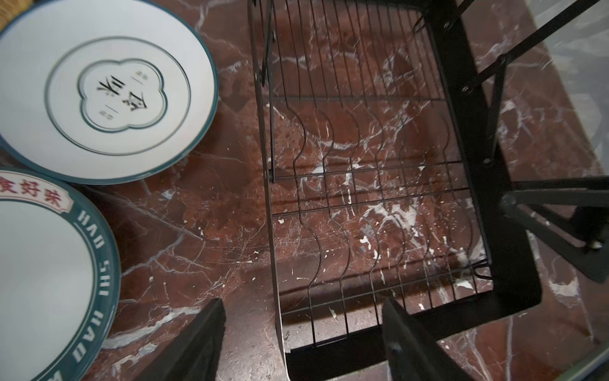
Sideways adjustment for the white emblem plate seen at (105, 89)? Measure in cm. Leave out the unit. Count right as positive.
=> -21.6
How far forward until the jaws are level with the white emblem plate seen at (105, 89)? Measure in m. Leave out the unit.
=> 0.192
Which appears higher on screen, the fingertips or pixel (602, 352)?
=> the fingertips
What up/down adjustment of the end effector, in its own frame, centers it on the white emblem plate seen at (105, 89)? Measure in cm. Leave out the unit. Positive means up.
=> 7.5
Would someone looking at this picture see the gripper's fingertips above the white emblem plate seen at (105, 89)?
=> no
